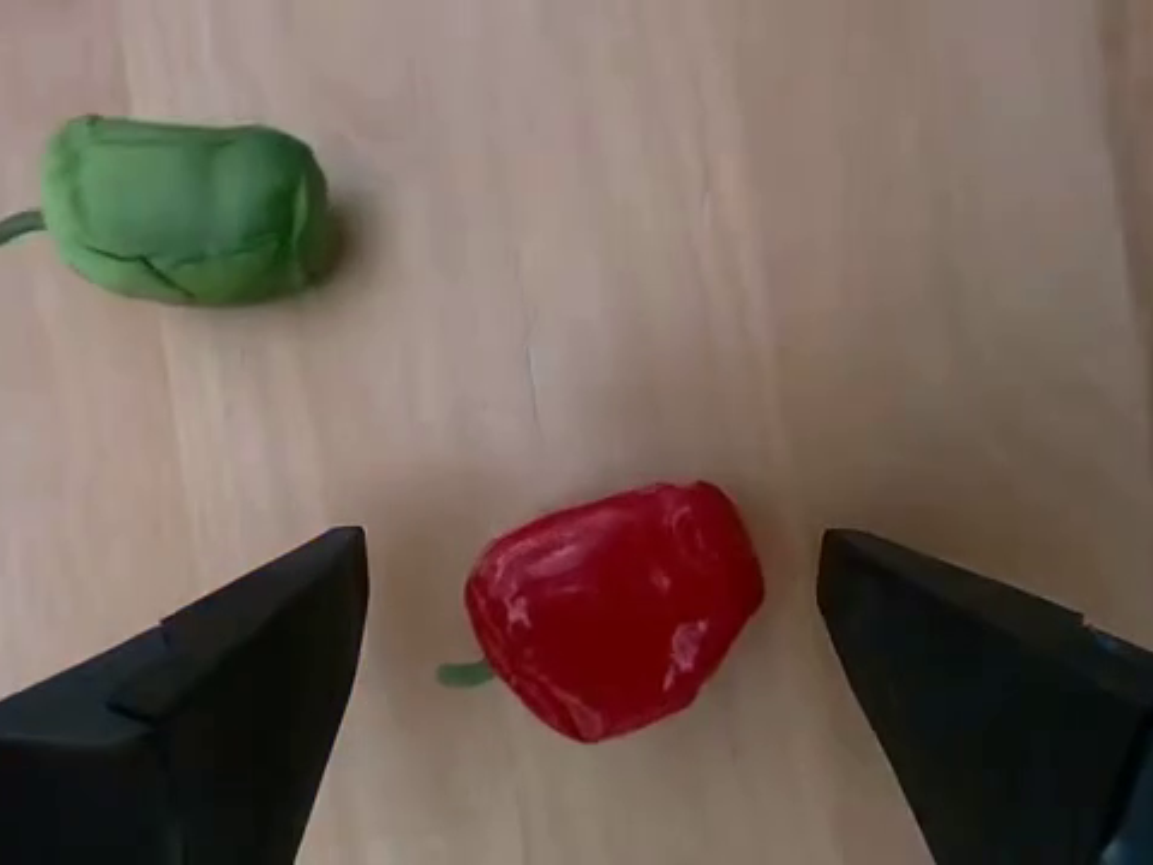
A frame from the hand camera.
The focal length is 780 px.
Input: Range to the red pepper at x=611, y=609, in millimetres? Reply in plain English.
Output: From the viewpoint of this photo, the red pepper at x=611, y=609 is 94 millimetres away.
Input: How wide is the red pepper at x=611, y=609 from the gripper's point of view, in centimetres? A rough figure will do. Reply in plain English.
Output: A grasp on the red pepper at x=611, y=609 requires a jaw opening of about 3 centimetres.
